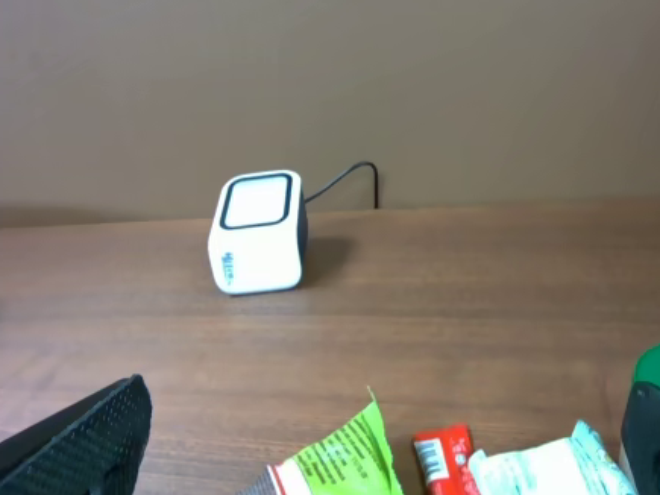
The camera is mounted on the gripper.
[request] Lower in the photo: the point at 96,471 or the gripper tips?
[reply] In the photo, the point at 96,471 appears lower than the gripper tips.
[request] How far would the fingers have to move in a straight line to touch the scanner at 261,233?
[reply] About 40.7 cm from the scanner at 261,233.
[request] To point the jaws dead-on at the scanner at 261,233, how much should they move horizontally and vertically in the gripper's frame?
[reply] Shift 12.5 cm left and 13.8 cm down.
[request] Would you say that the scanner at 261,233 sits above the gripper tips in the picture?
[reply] Yes.
